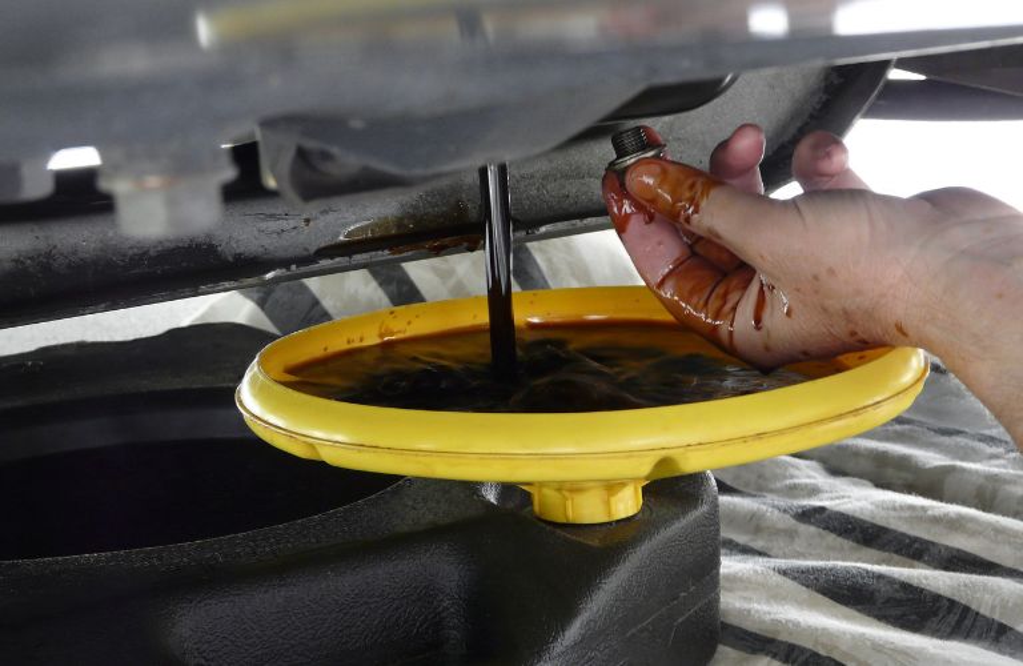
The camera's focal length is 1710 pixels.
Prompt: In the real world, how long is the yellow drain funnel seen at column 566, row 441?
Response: about 27.5 cm

